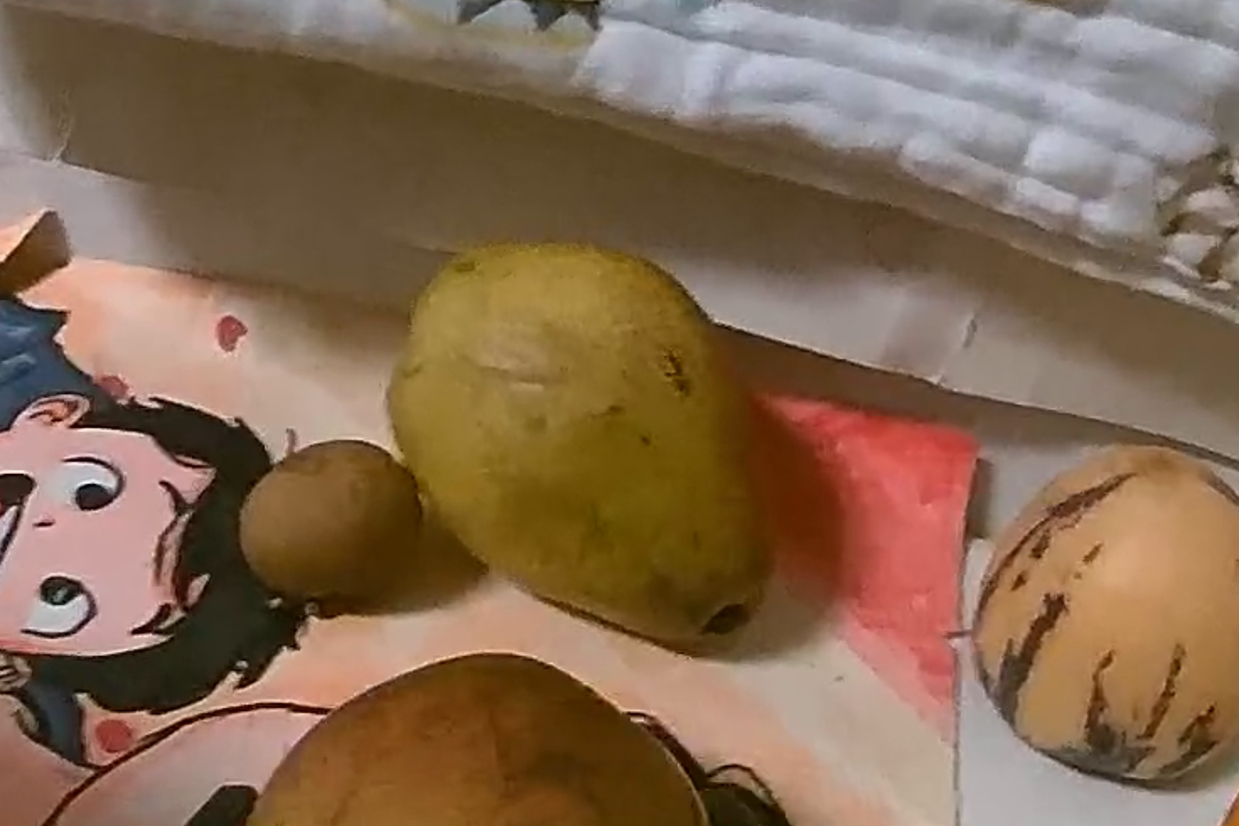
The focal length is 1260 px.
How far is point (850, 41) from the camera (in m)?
0.172
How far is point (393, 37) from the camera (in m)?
0.173
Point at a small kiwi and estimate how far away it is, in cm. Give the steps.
Location: (326, 528)
Edges: (240, 521), (420, 521)
Span in pixels = 420 − 240 = 180 px
True span ≈ 3.0 cm
Depth = focal length × true span / span in pixels = 1260 × 3.0 / 180 = 21.0 cm
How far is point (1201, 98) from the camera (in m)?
0.159
